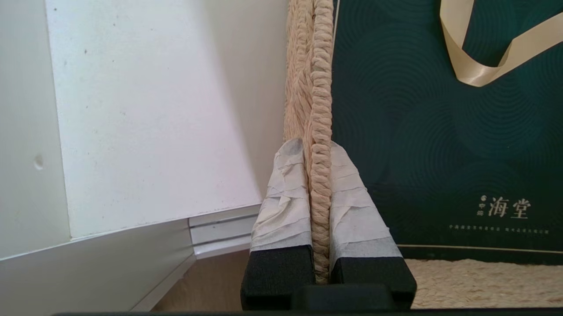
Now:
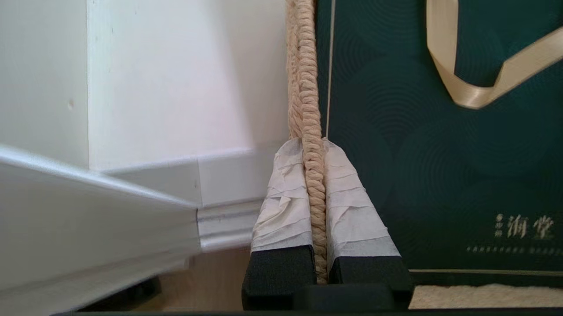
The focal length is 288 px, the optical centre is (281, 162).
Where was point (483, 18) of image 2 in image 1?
out of view
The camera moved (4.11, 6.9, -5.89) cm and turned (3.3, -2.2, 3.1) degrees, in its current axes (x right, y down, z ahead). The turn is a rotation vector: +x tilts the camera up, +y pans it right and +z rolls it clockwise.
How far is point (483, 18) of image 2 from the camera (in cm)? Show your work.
In image 1: out of view, so can't triangulate
Depth ≈ 19.8 cm
